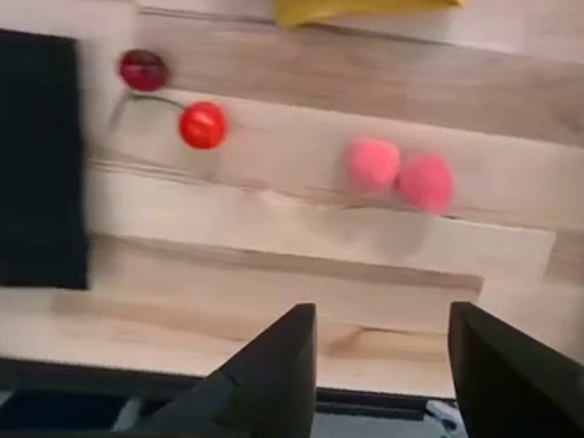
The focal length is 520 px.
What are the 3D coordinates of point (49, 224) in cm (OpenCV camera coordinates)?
(-13.2, 0.3, 29.6)

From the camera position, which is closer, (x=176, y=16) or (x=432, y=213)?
(x=176, y=16)

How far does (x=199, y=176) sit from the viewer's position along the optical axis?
30.1cm

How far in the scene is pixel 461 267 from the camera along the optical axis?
1.034 ft

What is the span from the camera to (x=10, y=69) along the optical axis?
0.898 ft

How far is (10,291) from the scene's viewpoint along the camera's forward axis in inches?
12.89

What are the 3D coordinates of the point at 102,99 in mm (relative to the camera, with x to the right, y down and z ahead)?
(-101, -64, 289)

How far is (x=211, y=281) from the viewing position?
1.057 ft

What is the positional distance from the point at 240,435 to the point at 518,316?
12.34 inches

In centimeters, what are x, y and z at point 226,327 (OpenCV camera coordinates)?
(-4.1, 6.9, 33.2)

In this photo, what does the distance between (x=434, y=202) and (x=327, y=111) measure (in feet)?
0.25

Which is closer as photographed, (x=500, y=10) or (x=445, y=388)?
(x=500, y=10)

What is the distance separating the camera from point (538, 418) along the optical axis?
6.4 cm

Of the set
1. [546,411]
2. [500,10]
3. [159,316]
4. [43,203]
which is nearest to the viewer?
[546,411]

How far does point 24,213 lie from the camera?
0.971 feet

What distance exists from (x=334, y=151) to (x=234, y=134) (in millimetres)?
56

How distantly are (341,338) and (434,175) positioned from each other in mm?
125

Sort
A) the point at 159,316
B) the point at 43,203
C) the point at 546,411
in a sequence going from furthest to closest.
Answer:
the point at 159,316
the point at 43,203
the point at 546,411

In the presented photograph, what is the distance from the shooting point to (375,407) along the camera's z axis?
1.145 ft

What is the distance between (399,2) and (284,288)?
0.17 m

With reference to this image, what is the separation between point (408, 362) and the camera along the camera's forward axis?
338 millimetres

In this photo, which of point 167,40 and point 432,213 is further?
point 432,213

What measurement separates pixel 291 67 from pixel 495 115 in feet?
0.39
